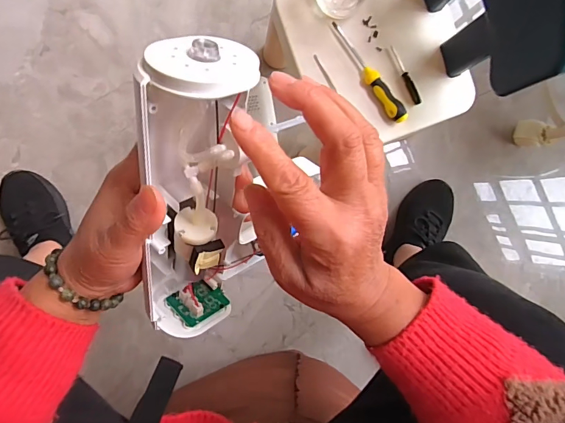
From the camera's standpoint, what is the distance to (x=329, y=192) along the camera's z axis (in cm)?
21.2

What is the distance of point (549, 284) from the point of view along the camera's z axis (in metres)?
0.842

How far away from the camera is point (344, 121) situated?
19.9 cm

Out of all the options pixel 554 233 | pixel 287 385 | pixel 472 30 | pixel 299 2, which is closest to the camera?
pixel 472 30

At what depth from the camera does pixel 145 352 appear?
0.766 metres

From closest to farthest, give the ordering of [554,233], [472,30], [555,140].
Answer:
[472,30] < [555,140] < [554,233]

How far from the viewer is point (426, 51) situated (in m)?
0.558

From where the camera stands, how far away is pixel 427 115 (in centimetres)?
56.2

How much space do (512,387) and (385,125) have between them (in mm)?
383

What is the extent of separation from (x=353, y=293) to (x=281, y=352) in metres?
0.570

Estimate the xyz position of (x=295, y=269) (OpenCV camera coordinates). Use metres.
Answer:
(0.007, 0.033, 0.225)

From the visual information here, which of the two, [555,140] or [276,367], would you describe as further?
[555,140]

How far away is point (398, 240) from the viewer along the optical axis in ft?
2.402

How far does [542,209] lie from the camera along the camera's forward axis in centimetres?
158.9

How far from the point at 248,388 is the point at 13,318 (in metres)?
0.428

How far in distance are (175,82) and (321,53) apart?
416 mm

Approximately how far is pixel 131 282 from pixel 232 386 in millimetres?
406

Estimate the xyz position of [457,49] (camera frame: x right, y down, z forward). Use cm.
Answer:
(23.2, -21.6, 53.3)

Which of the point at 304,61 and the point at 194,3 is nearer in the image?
the point at 304,61

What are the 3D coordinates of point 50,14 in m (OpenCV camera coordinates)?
(-0.417, -0.354, 0.720)

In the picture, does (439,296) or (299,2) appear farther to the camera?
(299,2)

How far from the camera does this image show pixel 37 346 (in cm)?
25.2

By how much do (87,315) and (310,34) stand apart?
444 mm
